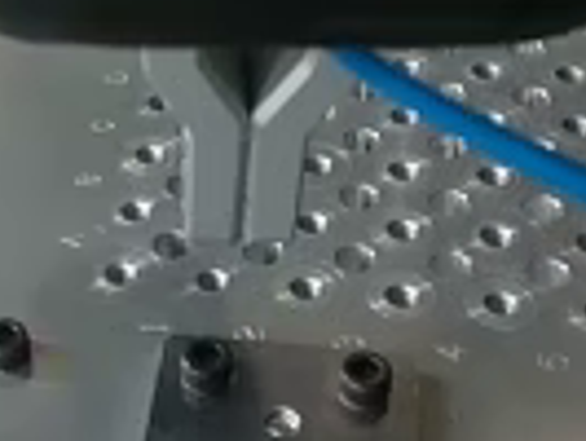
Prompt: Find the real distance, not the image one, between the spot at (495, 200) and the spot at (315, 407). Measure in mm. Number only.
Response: 76

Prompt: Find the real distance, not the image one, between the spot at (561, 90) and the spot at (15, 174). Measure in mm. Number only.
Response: 136

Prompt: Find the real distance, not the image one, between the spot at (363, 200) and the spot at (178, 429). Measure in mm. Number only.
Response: 83

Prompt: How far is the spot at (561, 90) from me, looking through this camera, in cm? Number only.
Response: 33.9

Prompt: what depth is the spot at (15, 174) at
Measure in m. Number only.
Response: 0.313

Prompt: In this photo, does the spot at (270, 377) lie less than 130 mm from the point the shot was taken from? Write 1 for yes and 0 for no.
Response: 0

